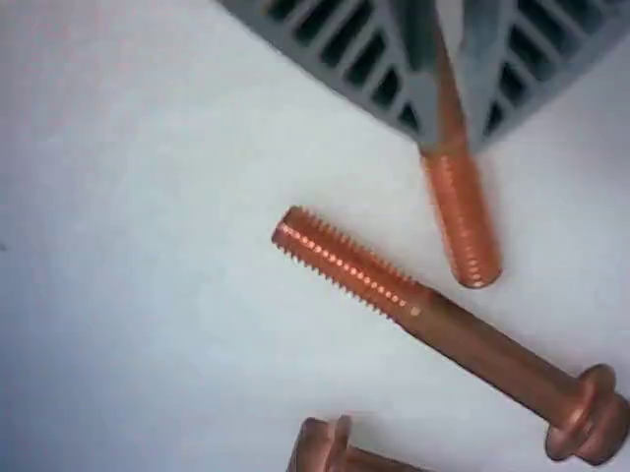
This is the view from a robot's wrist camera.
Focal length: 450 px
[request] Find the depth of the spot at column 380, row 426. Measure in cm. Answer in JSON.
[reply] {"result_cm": 16.5}
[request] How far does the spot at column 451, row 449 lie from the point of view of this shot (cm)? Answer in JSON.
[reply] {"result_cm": 16.5}
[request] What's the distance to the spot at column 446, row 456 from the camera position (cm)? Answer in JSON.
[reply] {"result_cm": 16.4}
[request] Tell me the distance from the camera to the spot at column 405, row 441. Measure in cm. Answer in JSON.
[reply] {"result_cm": 16.4}
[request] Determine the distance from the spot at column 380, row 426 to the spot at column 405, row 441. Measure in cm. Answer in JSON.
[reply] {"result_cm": 1.0}
